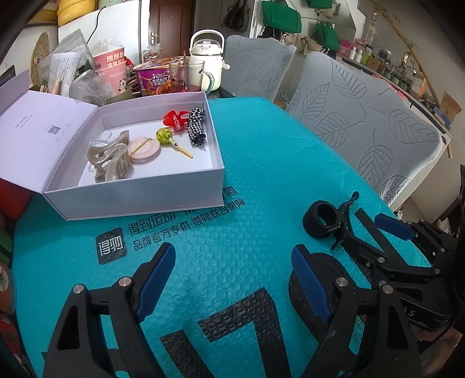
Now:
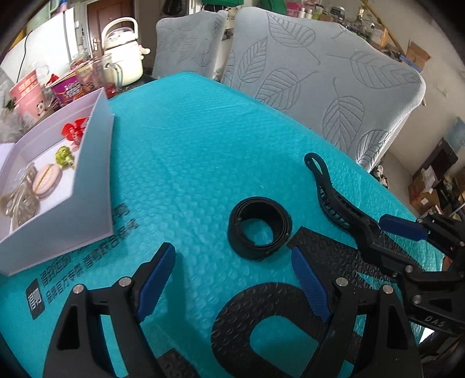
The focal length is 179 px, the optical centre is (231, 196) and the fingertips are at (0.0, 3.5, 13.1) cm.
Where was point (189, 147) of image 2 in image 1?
[273, 161]
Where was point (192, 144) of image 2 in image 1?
[275, 160]
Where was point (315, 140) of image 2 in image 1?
[355, 175]
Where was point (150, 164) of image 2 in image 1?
[248, 165]
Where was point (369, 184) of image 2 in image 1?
[384, 211]
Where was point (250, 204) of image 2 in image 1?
[321, 204]
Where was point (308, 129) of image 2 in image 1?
[350, 166]
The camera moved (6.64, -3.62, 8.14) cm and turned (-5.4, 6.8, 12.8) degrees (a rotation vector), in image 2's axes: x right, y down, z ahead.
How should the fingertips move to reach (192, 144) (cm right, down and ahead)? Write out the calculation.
Match in image 1: (275, 160)
Lens distortion: too large to triangulate
Estimated depth ≈ 18.9 cm
Right of the camera ≈ -4.3 cm
Down from the camera ≈ -5.8 cm
Offset = (right, down, depth) - fingertips = (-4.3, -5.8, 18.9) - (0.0, 3.5, 13.1) = (-4.3, -9.3, 5.8) cm
Between the fingers? no
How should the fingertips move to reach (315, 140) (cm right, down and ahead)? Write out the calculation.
Match in image 1: (355, 175)
Lens distortion: too large to triangulate
Estimated depth ≈ 20.0 cm
Right of the camera ≈ 10.7 cm
Down from the camera ≈ -7.2 cm
Offset = (right, down, depth) - fingertips = (10.7, -7.2, 20.0) - (0.0, 3.5, 13.1) = (10.7, -10.7, 6.9) cm
Between the fingers? no
